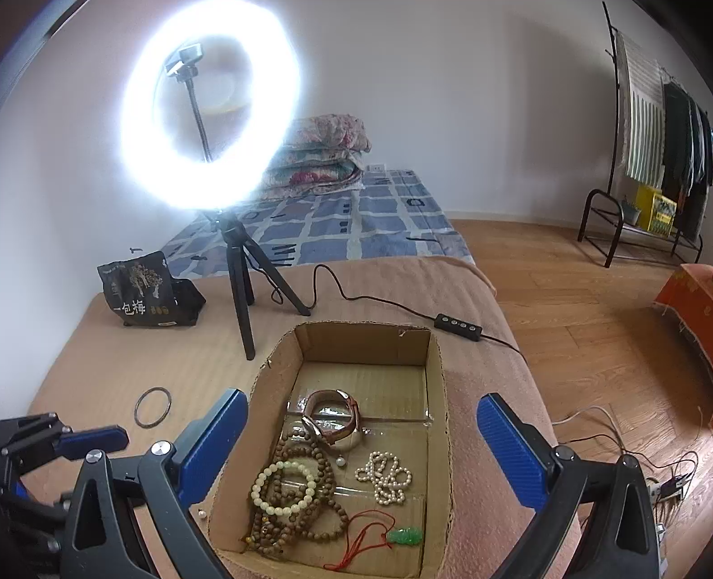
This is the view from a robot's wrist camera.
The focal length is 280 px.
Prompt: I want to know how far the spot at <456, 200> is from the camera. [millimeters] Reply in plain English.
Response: Around 1524 mm.

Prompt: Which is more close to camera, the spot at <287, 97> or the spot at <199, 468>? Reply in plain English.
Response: The spot at <199, 468> is closer to the camera.

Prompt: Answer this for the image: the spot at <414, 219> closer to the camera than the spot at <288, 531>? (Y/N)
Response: N

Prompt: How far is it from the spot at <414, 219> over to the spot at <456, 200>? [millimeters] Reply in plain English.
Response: Looks like 931 mm.

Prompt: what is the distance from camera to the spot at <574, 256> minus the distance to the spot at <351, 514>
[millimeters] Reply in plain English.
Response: The spot at <574, 256> is farther by 983 mm.

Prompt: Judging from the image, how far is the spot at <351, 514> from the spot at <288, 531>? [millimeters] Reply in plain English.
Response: Roughly 58 mm in a straight line.

